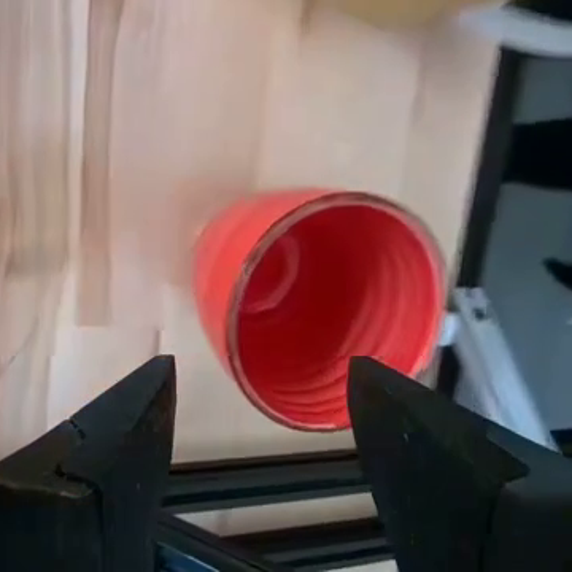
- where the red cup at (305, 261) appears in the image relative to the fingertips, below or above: above
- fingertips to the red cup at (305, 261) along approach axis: 0.16m
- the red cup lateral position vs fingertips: right: 0.03m
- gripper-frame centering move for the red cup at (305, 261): right: 0.03m, down: 0.02m
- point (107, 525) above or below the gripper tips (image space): below
